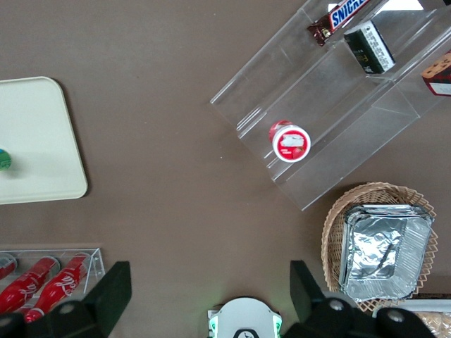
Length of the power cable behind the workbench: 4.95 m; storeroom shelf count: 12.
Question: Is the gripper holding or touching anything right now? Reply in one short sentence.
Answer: No, the gripper's jaws are open and empty.

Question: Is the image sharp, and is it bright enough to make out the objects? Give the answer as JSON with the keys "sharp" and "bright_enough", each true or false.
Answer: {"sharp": true, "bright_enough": true}

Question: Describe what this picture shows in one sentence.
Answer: A robot gripper's view looks down on a brown-grey tabletop with a clear tray of small packaged items, a wicker basket holding a foil-wrapped package, a pale tray with a green object, and a clear bin of red bottles.

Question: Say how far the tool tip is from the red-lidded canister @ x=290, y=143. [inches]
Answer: 11.0 inches.

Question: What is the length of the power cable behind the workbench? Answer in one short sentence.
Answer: The power cable behind the workbench is 4.95 m long.

